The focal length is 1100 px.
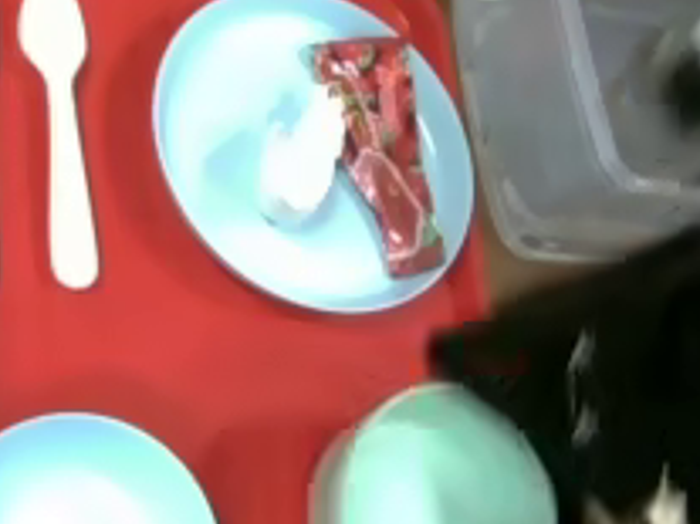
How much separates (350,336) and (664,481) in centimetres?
27.1

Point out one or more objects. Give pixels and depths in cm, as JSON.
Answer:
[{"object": "plate", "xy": [228, 76], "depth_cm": 57.1}, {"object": "white scrap", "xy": [285, 163], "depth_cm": 56.0}, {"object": "red-and-white wrapper", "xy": [390, 153], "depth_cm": 59.5}]

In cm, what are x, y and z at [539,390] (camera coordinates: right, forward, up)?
(5.2, 32.2, -3.7)

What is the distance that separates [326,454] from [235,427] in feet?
0.148

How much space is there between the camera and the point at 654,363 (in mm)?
285

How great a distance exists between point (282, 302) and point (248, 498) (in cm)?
10.0

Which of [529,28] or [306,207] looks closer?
[306,207]

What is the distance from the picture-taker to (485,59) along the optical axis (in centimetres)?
64.5

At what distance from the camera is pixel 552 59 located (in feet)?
1.931

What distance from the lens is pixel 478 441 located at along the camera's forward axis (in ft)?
1.727

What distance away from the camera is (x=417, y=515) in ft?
1.661

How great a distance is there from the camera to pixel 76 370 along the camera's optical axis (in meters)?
0.481

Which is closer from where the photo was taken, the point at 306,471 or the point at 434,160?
the point at 306,471

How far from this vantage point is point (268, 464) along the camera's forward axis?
513mm

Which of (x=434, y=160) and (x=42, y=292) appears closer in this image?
(x=42, y=292)

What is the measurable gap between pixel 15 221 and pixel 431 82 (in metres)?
0.248

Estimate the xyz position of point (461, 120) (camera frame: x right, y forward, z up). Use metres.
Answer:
(0.061, 0.645, 0.081)

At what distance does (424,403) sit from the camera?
1.714 ft
